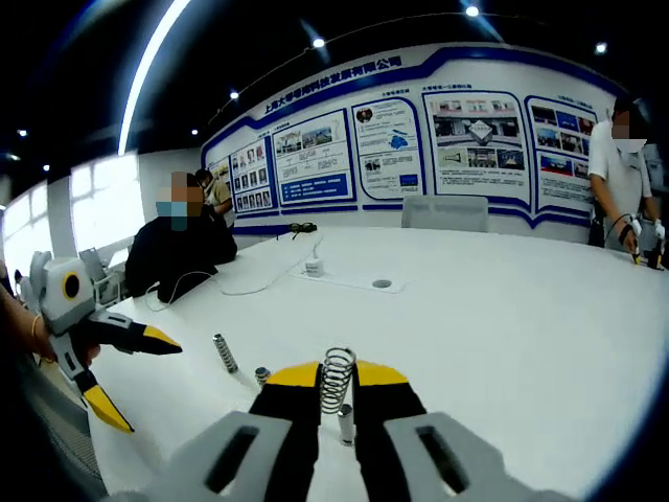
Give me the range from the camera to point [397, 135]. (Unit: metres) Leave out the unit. 1.849
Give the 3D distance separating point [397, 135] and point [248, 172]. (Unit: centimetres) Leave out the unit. 238.7
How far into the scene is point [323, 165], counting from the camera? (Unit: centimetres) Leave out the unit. 240.7
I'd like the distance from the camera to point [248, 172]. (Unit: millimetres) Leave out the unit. 3112
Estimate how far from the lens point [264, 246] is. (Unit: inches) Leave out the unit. 36.3
